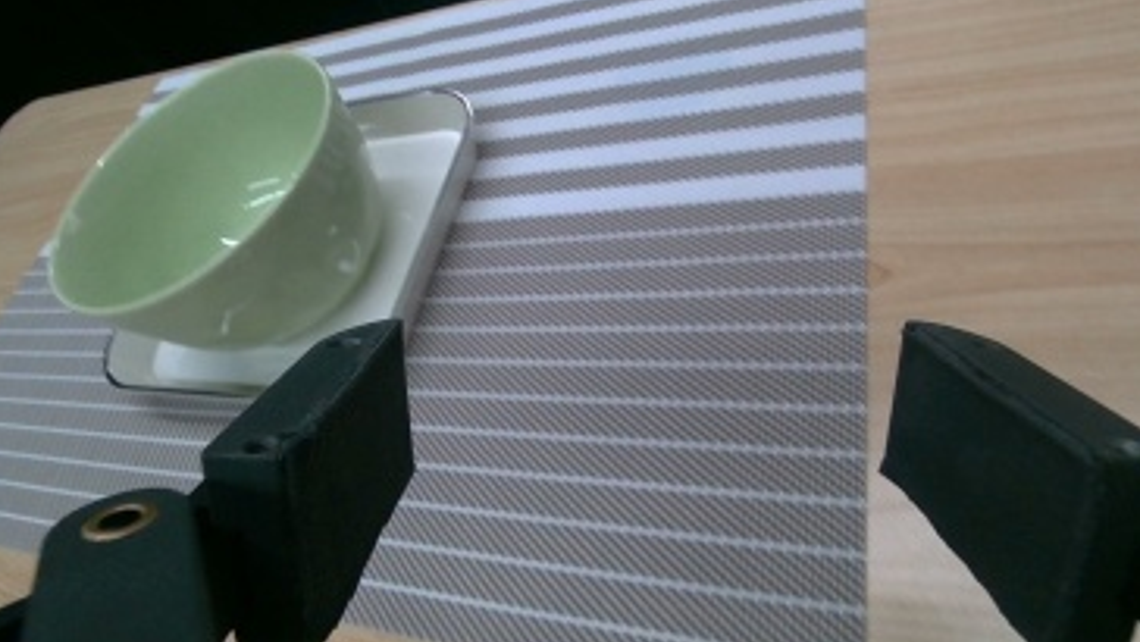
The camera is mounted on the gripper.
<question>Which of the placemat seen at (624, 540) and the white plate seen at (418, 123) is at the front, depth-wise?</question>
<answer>the placemat</answer>
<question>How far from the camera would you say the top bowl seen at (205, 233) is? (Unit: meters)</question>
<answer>0.302 m</answer>
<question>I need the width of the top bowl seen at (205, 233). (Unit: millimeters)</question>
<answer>103 mm</answer>
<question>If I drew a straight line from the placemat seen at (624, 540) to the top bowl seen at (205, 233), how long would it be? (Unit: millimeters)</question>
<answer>236 mm</answer>
